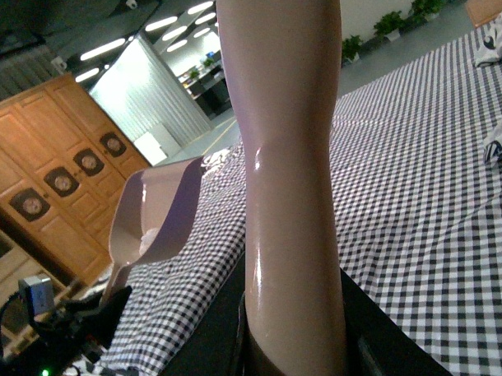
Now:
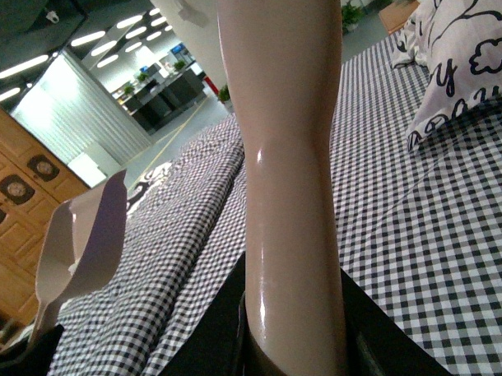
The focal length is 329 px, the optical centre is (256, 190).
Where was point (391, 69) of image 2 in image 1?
[473, 68]
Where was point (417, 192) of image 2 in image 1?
[490, 209]
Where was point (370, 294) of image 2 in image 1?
[424, 312]
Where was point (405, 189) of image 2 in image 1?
[476, 204]
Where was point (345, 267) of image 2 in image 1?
[398, 279]
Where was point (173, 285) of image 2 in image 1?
[221, 272]
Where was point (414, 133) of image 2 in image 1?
[494, 143]
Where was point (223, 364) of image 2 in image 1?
on the gripper
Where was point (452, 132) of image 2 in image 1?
out of view
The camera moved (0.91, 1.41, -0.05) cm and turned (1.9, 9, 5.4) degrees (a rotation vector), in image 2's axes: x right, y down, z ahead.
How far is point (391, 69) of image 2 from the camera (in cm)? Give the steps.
Same point in image 1: (473, 68)
Lens distortion: small
Corrected for the turn = (473, 68) rotated by (-1.9, -9, -5.4) degrees = (393, 74)
Disparity in y = 74 - 69 = 5 px, too small to triangulate
Depth: about 110.7 cm
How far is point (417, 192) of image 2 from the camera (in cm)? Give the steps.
Same point in image 1: (490, 209)
Lens distortion: small
Corrected for the turn = (490, 209) rotated by (-1.9, -9, -5.4) degrees = (421, 200)
Disparity in y = 200 - 192 = 8 px, too small to triangulate
Depth: about 61.9 cm
